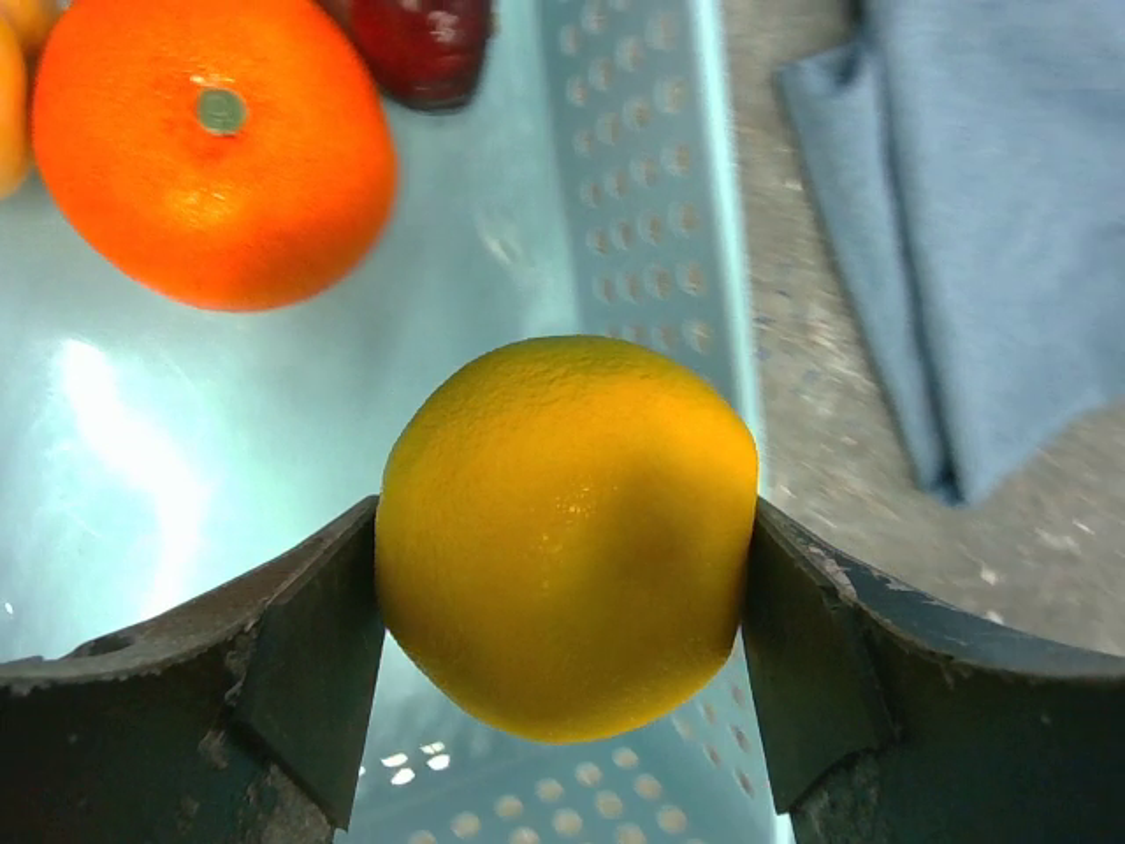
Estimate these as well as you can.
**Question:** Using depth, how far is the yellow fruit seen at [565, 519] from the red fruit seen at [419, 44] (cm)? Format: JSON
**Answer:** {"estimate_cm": 12.8}

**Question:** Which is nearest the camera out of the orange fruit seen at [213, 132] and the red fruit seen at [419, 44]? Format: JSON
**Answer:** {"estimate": "orange fruit"}

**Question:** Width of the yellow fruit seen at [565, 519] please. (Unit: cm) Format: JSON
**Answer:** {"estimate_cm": 6.1}

